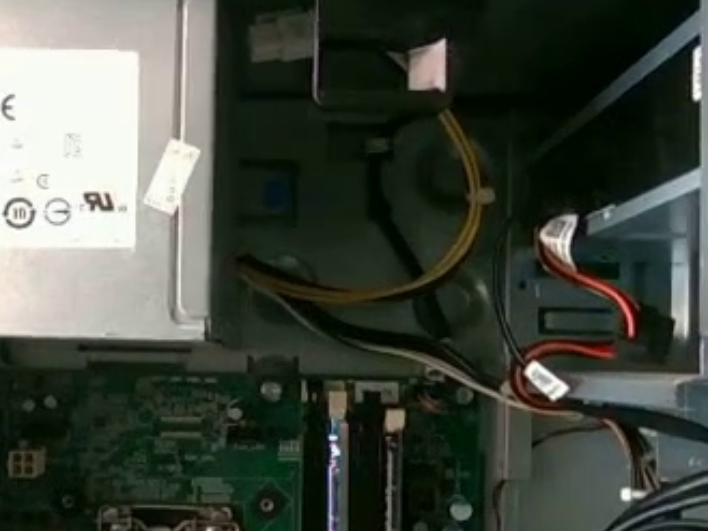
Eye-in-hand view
Depth estimate for the spot at column 308, row 31, please.
Options: 255 millimetres | 169 millimetres
-> 255 millimetres
i need the depth for the spot at column 177, row 310
Options: 280 millimetres | 180 millimetres
-> 180 millimetres
How far apart are the spot at column 592, row 112 and the spot at column 349, row 65 in real space, point to point?
Options: 201 millimetres | 362 millimetres | 112 millimetres | 62 millimetres
-> 112 millimetres
Measure the straight-line distance from the spot at column 377, row 13 to the spot at column 308, row 31.
Options: 67 millimetres | 109 millimetres | 41 millimetres | 25 millimetres
-> 67 millimetres
How much distance separates the camera from the spot at column 349, row 65?
Options: 129 millimetres | 193 millimetres
-> 193 millimetres
From where this photo was taken, how far away is the spot at column 450, row 13?
Options: 194 millimetres | 67 millimetres | 330 millimetres | 114 millimetres
-> 194 millimetres
Given the spot at column 592, row 112 and the spot at column 13, row 65, return the one farther from the camera.
Options: the spot at column 592, row 112 | the spot at column 13, row 65
-> the spot at column 592, row 112
